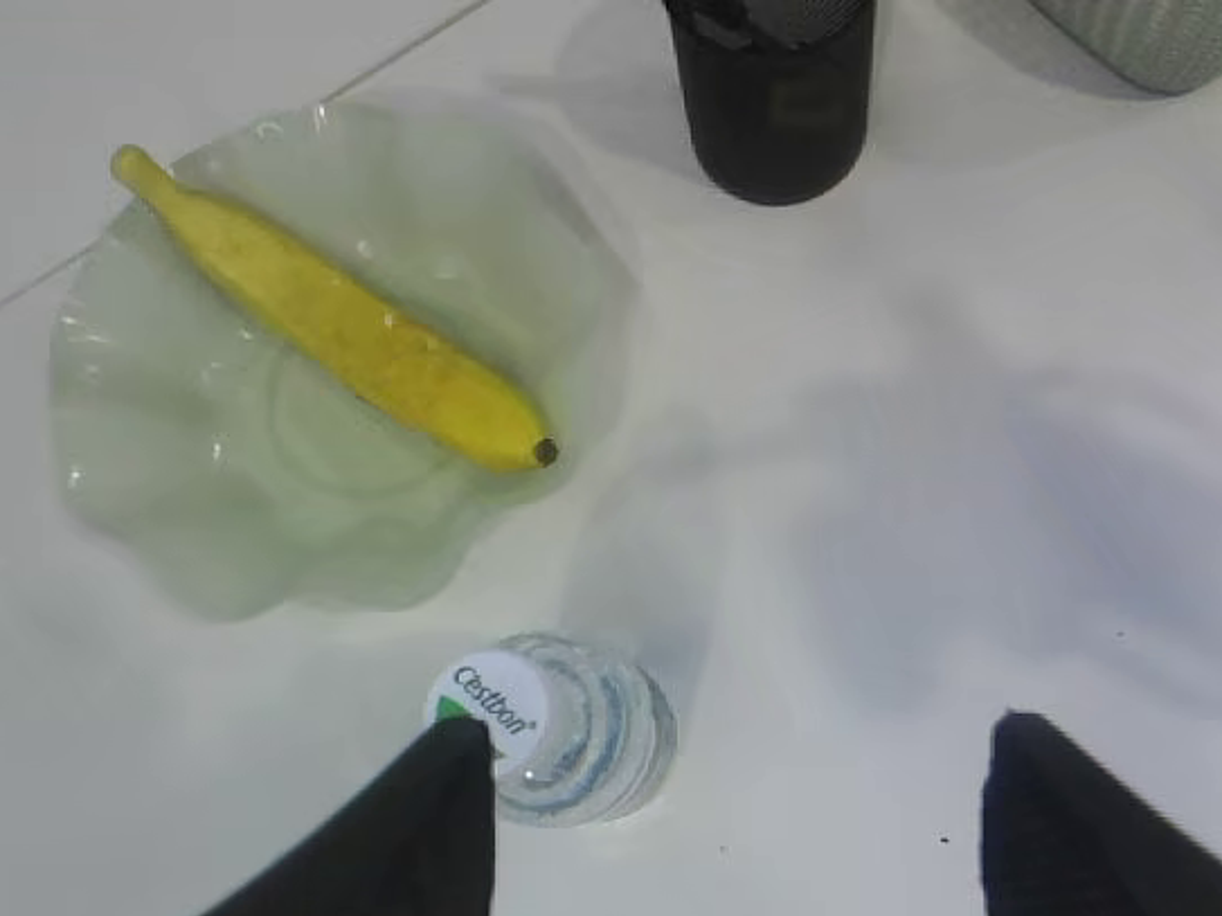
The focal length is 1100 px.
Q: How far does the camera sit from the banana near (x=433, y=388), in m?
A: 0.427 m.
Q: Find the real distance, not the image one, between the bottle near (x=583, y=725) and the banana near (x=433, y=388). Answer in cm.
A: 18.5 cm.
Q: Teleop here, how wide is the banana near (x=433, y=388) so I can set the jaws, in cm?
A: 3.5 cm.
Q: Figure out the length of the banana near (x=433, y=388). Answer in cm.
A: 21.1 cm.
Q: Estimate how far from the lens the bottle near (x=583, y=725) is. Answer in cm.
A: 29.2 cm.
